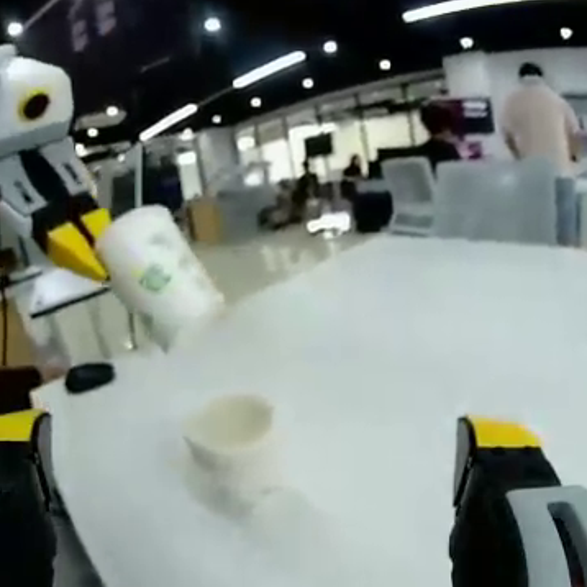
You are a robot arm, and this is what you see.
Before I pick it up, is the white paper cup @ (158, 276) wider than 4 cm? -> yes
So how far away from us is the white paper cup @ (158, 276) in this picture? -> Approximately 21.2 cm.
